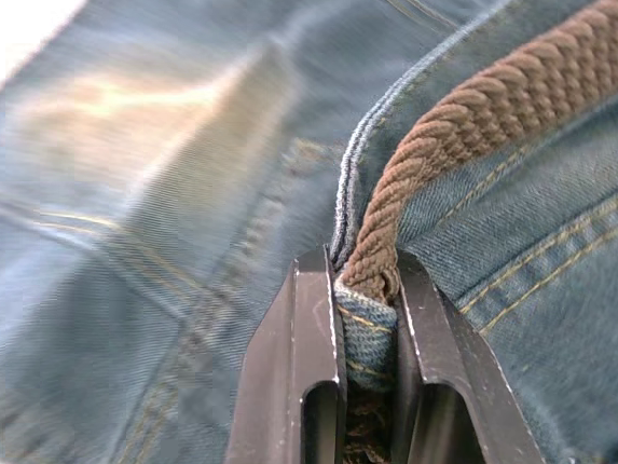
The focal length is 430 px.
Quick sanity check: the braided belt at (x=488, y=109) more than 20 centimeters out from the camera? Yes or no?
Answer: No
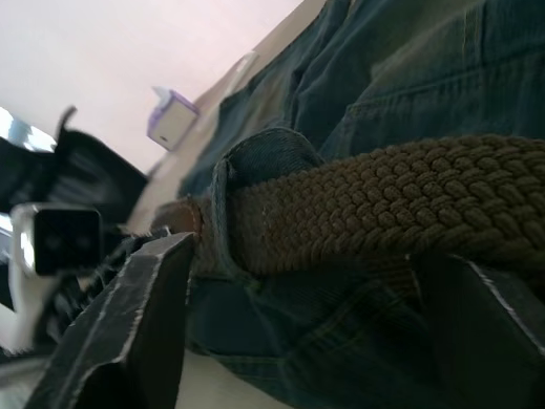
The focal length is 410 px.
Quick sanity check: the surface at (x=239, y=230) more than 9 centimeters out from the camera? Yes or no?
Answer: Yes
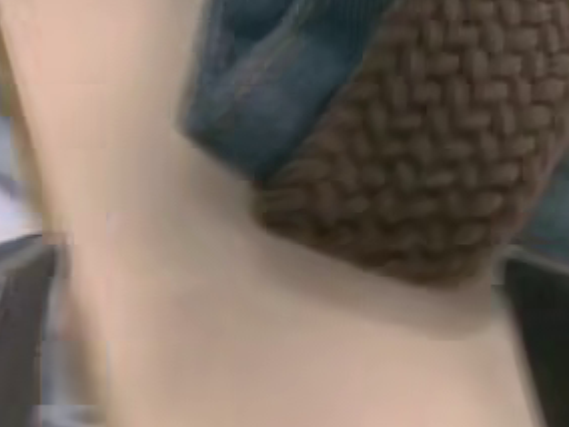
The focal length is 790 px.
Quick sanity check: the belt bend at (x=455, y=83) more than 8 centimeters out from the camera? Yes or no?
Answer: Yes
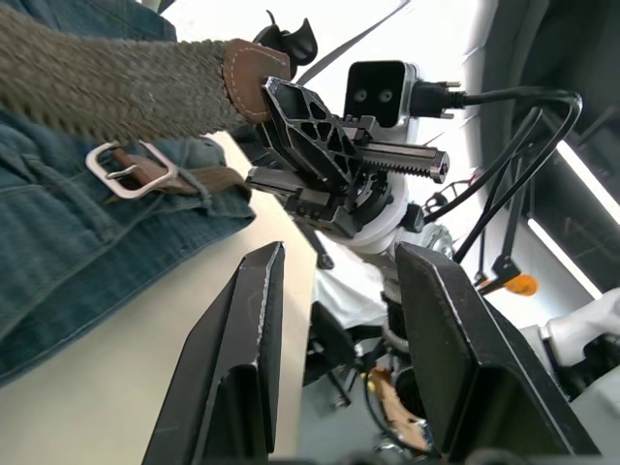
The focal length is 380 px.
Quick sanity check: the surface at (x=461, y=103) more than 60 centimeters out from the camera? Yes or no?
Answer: No
